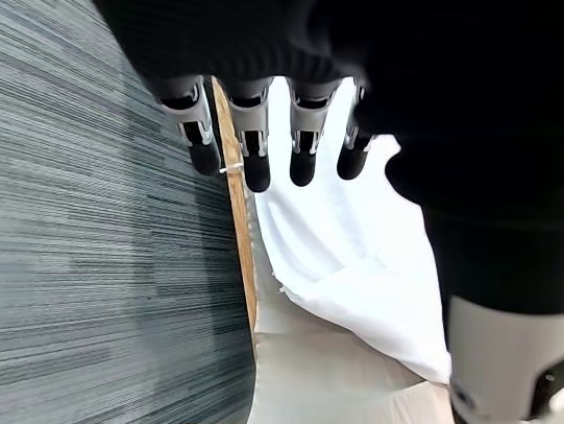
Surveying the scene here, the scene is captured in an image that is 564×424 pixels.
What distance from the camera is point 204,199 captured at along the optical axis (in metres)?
0.88

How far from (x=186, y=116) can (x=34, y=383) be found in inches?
21.63

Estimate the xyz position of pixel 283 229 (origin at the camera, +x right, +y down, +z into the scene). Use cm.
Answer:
(0.2, 2.7, 50.5)

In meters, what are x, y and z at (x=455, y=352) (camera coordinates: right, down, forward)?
(0.040, 0.032, 0.074)

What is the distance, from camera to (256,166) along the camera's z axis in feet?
0.56

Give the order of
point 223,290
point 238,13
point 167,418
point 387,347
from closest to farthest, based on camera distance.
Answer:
point 238,13
point 387,347
point 167,418
point 223,290

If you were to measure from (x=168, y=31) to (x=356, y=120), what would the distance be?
0.04 metres

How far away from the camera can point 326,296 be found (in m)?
0.44

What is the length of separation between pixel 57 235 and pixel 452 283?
62.8cm

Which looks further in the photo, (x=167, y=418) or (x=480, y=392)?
(x=167, y=418)

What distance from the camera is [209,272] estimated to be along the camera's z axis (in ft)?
2.69

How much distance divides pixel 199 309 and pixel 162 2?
0.78 meters

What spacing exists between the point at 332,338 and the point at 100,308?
16.12 inches

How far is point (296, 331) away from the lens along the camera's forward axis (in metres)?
0.51

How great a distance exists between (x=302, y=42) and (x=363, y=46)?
1.1cm

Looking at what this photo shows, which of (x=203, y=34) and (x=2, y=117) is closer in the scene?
(x=203, y=34)

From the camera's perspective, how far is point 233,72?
7.4 cm

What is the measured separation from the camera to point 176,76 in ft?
0.26

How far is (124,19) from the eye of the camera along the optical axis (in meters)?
0.07

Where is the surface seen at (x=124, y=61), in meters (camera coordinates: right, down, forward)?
(-0.354, -0.337, 0.759)

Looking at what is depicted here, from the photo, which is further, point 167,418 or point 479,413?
point 167,418

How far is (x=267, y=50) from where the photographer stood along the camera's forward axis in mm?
67

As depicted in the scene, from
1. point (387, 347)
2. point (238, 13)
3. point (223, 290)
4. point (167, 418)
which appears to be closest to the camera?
point (238, 13)
